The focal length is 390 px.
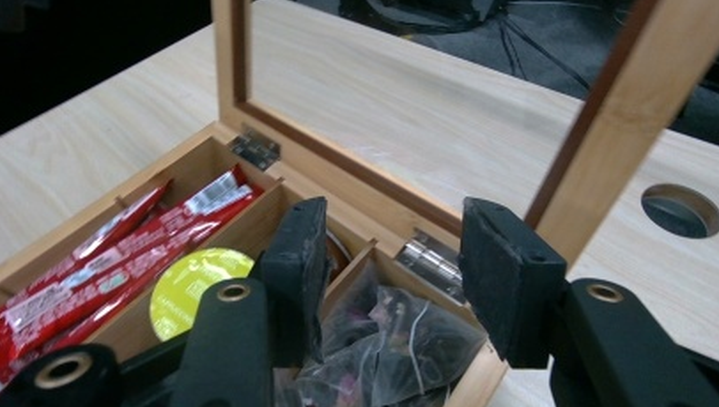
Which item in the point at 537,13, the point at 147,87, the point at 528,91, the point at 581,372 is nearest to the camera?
the point at 581,372

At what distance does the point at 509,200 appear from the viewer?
293 millimetres

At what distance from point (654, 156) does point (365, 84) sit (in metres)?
0.264

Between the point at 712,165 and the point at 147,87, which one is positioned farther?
the point at 147,87

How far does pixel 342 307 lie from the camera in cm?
18.8

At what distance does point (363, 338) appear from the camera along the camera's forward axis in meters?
0.173

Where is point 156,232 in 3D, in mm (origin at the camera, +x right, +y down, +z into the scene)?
(-114, 17, 216)

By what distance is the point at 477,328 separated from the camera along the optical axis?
0.539 ft

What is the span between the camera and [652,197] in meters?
0.292

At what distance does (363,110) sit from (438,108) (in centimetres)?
7.1

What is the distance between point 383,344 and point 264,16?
47.9cm

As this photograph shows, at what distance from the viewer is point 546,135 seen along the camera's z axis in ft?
1.094

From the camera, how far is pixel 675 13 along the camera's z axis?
101 mm

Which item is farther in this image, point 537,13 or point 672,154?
point 537,13

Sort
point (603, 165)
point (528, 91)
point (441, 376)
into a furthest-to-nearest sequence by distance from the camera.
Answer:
point (528, 91)
point (441, 376)
point (603, 165)

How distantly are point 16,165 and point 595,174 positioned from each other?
0.471 meters

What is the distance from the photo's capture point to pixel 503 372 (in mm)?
151

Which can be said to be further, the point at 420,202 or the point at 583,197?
the point at 420,202

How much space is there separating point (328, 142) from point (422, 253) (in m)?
0.081

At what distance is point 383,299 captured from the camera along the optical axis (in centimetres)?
19.2

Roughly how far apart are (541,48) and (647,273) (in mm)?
1506

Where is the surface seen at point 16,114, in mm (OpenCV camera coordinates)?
(-622, -162, 693)

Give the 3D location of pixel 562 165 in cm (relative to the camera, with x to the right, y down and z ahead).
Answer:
(7.1, -1.3, 13.4)
